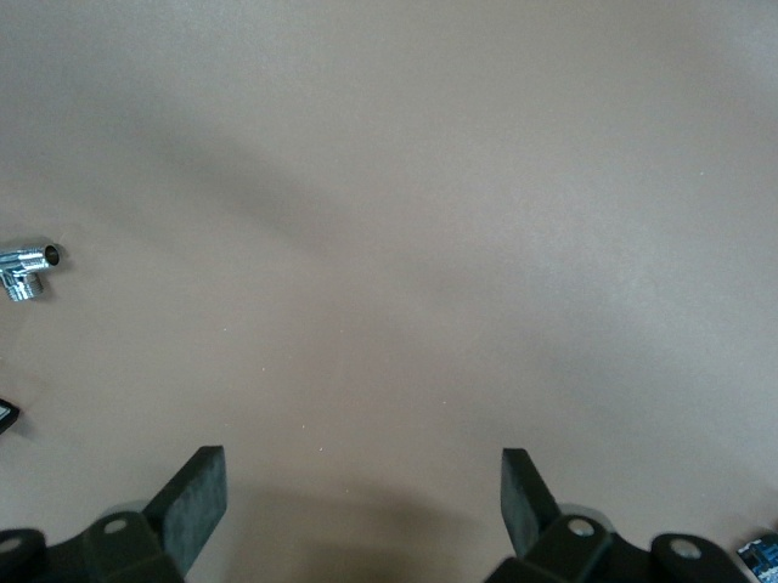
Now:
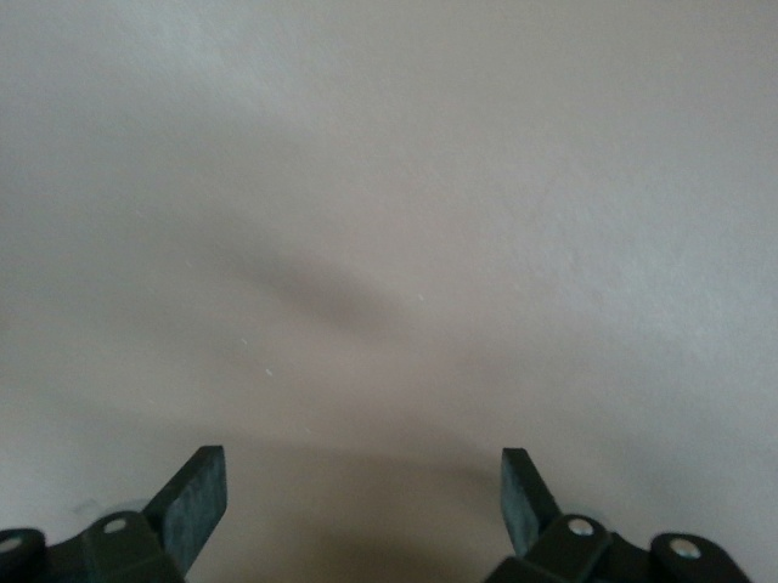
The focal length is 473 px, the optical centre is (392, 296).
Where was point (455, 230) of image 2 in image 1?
[475, 358]
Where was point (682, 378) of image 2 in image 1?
[624, 463]
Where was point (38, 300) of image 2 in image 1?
[132, 387]
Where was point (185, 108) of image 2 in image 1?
[271, 255]
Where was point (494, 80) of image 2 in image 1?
[517, 256]
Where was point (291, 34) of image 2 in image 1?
[364, 208]
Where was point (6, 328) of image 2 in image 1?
[103, 407]
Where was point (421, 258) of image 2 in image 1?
[447, 375]
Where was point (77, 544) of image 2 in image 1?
on the gripper
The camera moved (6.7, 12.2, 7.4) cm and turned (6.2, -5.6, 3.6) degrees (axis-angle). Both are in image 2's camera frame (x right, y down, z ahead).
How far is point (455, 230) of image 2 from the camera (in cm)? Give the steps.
Match in image 1: (475, 358)
Lens distortion: small
Without the rotation = (475, 358) rotated by (-6.2, 5.6, -3.6) degrees = (531, 406)
Parallax in y = 406 - 230 = 176 px
Pixels from centre = 406 - 296 = 110 px
Depth = (focal length * move down - pixels from centre * move ahead) / parallax = (473 * 12.2 - 110 * 7.4) / 176 = (5770.6 - 814) / 176 = 4956.6 / 176 = 28.2 cm
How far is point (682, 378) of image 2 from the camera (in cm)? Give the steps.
Match in image 1: (624, 463)
Lens distortion: small
Without the rotation = (624, 463) rotated by (-6.2, 5.6, -3.6) degrees = (710, 517)
Parallax in y = 517 - 378 = 139 px
Pixels from centre = 517 - 296 = 221 px
Depth = (focal length * move down - pixels from centre * move ahead) / parallax = (473 * 12.2 - 221 * 7.4) / 139 = (5770.6 - 1635.4) / 139 = 4135.2 / 139 = 29.7 cm
